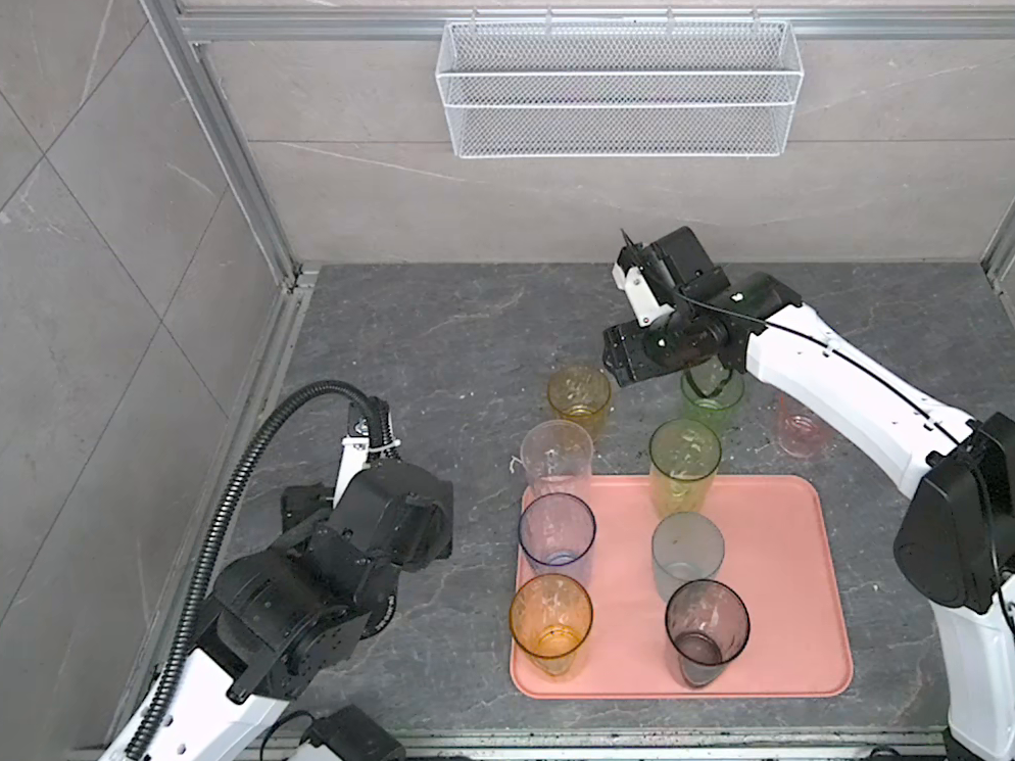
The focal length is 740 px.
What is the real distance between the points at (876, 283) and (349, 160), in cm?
84.9
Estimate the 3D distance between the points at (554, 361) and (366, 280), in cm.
35.8
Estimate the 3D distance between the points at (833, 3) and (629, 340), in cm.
51.7
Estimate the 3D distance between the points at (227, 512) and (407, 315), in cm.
74.0
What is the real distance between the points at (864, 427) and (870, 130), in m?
0.654
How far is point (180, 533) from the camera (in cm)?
98.8
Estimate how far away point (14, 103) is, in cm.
70.2
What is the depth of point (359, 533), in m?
0.497
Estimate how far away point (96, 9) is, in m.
0.832
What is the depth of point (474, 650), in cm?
84.4
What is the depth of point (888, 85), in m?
1.028
